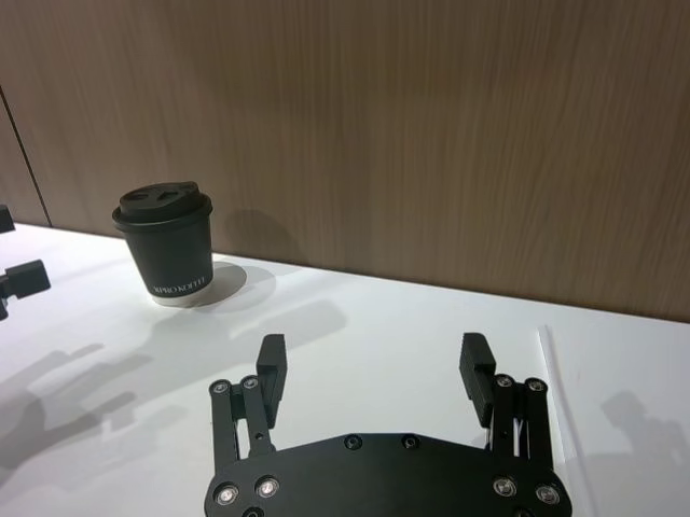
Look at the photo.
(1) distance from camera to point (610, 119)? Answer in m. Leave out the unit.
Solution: 0.327
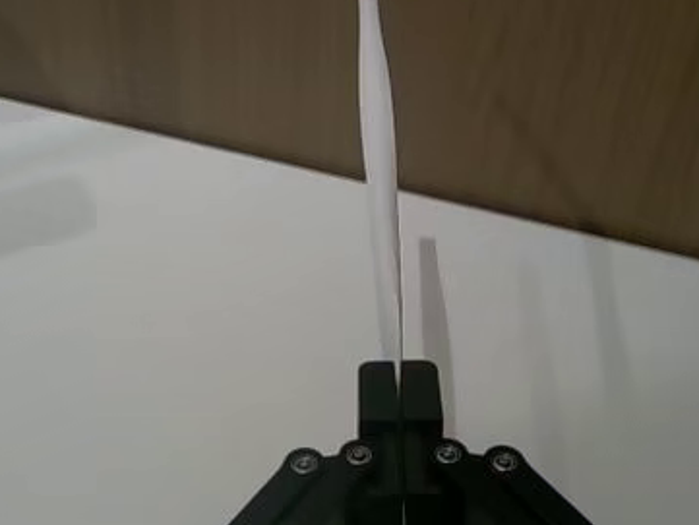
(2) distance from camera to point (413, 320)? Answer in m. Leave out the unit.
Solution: 0.331
